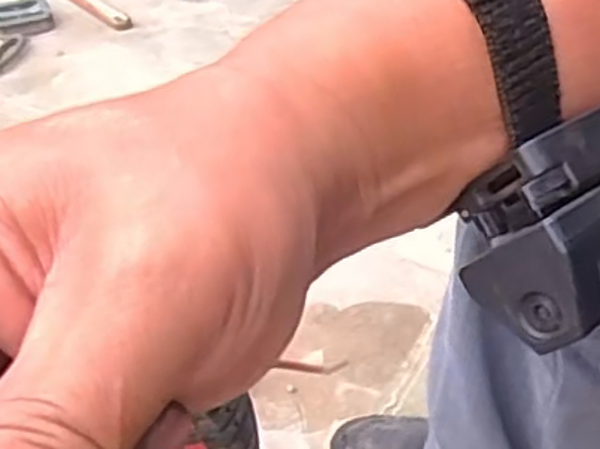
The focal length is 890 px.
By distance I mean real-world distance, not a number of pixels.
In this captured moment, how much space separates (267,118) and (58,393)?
71 millimetres

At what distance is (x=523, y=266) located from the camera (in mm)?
207

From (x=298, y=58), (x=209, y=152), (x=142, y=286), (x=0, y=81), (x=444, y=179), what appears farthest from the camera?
(x=0, y=81)

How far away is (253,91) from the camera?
0.618ft

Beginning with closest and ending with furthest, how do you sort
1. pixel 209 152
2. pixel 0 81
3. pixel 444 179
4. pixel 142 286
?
pixel 142 286, pixel 209 152, pixel 444 179, pixel 0 81

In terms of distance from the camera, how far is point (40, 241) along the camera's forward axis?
0.157m

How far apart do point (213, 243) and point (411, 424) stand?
0.619 metres

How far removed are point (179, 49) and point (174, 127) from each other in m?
1.210

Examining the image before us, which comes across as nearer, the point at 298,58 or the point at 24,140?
the point at 24,140

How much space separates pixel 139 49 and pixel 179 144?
1.196 m

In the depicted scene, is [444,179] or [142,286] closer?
[142,286]

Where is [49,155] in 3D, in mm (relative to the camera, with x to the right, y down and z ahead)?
(-44, -12, 161)

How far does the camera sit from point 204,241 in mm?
153

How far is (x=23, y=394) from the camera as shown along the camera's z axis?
0.470 feet

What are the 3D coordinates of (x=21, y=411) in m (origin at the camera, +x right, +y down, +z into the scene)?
(-0.044, 0.029, 0.141)

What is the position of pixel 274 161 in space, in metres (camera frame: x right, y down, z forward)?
(-0.005, -0.012, 0.175)

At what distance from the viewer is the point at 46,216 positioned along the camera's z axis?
0.156 meters

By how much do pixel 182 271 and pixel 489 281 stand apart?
0.093m

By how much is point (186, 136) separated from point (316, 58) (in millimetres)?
45

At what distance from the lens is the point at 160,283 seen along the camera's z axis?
0.148 metres

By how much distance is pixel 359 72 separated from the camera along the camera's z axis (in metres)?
0.199

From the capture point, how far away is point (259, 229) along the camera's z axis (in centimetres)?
16.3

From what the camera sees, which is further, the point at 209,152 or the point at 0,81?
the point at 0,81
